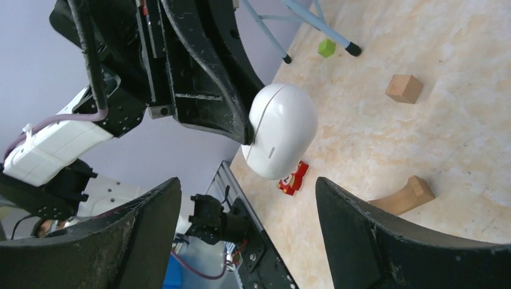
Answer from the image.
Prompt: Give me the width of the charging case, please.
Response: It measures about 0.035 meters.

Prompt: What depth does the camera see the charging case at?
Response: 0.129 meters or so.

